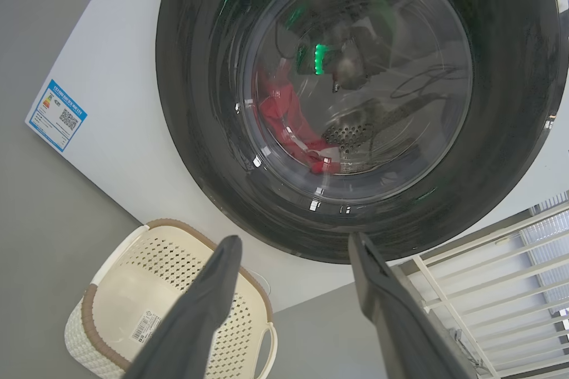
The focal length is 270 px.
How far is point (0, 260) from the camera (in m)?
0.322
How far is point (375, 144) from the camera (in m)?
0.398
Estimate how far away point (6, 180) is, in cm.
36.5
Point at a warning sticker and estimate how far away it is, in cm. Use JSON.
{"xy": [57, 118], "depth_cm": 38.6}
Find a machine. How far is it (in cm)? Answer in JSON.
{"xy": [294, 123], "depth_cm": 41.2}
